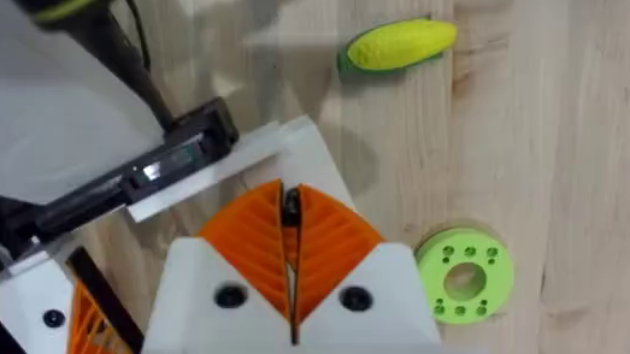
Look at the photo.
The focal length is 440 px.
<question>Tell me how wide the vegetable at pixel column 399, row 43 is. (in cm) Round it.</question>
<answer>4cm</answer>
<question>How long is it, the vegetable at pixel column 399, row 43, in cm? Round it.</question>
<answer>9cm</answer>
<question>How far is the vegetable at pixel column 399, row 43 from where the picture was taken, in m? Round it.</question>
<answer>0.34m</answer>
